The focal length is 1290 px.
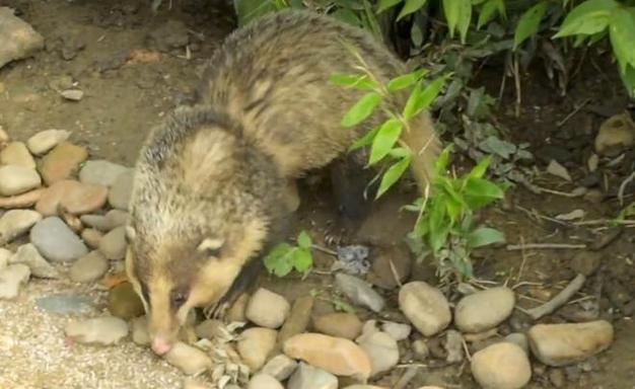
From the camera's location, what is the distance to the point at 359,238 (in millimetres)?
4773

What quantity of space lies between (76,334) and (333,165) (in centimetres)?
118

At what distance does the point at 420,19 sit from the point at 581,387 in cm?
167

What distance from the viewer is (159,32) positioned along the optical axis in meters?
5.53

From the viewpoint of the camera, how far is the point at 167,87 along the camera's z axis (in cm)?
534

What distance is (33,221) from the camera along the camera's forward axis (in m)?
4.68

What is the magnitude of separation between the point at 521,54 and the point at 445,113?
376mm

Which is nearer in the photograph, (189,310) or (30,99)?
(189,310)

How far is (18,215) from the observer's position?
4.71 meters

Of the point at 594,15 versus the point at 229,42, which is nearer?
the point at 594,15

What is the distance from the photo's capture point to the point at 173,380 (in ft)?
13.5

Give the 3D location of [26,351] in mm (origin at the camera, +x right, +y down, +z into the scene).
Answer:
(-939, 506, 4164)

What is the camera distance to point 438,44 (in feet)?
16.7

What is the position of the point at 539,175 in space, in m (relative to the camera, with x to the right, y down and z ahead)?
(0.85, -0.07, 4.94)

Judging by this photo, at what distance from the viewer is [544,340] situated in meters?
4.17

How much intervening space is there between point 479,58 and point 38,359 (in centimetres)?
209

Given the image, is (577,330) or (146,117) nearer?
(577,330)

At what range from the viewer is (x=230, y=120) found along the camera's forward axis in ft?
15.0

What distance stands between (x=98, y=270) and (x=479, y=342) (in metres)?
1.34

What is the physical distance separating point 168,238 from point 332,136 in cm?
84

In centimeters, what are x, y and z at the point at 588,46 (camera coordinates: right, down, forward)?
(101, -55, 478)
